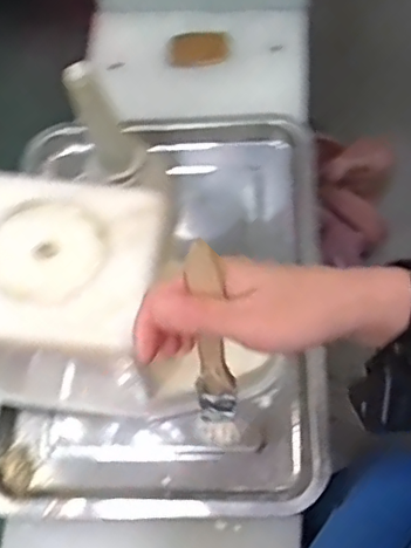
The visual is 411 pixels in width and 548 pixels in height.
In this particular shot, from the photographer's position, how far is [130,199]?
49.1 centimetres

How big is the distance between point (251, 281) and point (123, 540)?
0.31 metres

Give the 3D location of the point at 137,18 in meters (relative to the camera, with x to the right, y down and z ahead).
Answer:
(-0.075, -0.283, 0.756)

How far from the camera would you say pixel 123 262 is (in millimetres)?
472

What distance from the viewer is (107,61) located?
0.79 meters

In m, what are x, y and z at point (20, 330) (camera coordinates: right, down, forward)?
(-0.125, 0.039, 0.457)

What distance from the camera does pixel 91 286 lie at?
46.7 centimetres

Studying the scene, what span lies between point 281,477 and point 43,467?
7.84 inches

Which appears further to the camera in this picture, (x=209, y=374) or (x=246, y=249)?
(x=246, y=249)

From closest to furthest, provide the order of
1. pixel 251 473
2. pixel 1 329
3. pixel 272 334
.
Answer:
pixel 272 334 < pixel 1 329 < pixel 251 473

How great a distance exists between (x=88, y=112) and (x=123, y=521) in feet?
1.11

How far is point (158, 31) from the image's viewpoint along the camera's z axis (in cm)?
76.3

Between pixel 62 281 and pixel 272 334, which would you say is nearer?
pixel 272 334

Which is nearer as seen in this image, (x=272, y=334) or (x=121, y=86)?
(x=272, y=334)

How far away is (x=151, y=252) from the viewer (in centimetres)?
47.5

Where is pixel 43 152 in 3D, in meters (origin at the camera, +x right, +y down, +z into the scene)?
(-0.168, -0.126, 0.709)

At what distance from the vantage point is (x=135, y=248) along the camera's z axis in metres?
0.48

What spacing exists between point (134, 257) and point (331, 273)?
0.573ft

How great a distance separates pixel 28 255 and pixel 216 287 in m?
0.19

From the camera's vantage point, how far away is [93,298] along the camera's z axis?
46.4 cm

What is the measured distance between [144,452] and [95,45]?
1.556 feet

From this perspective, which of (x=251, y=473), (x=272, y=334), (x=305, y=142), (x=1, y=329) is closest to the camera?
(x=272, y=334)

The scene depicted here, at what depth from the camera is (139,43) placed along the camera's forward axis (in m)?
0.77
